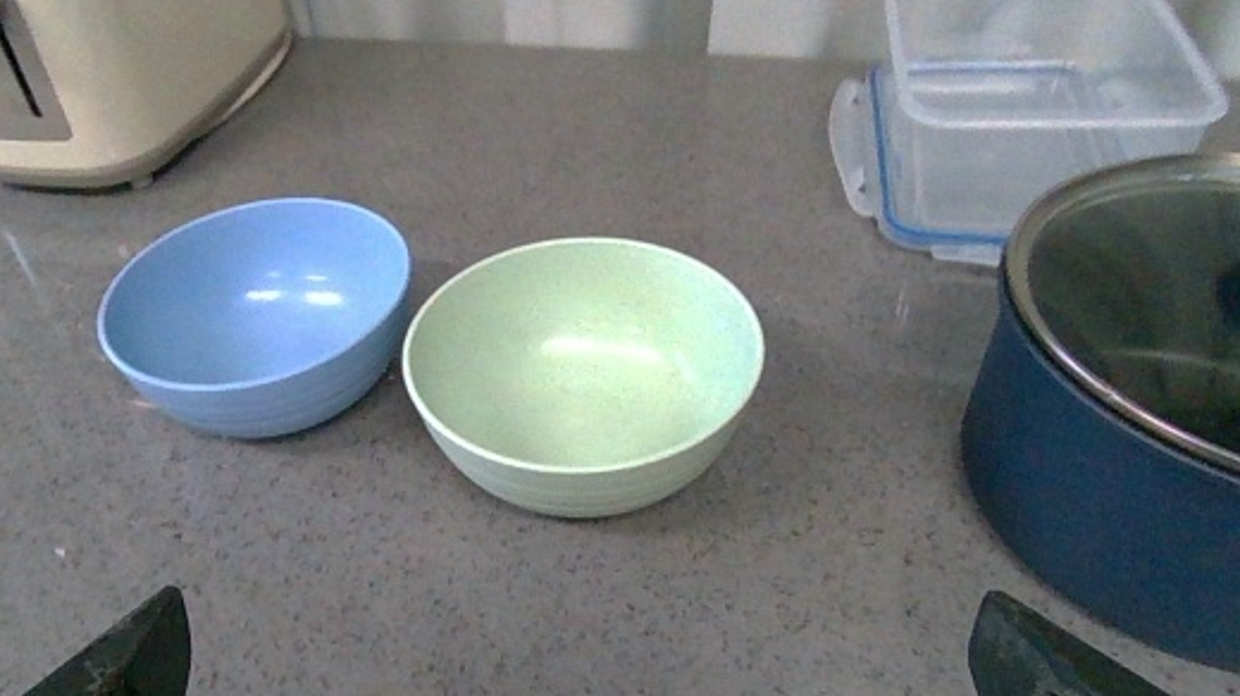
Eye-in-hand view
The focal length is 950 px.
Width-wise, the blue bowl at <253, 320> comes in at 5.0 inches.
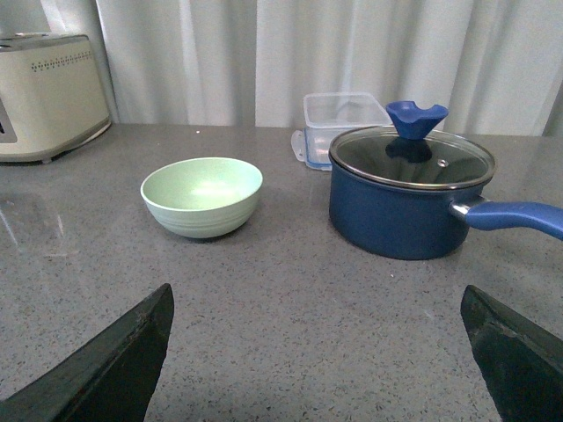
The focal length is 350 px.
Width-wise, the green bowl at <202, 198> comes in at 4.7 inches.
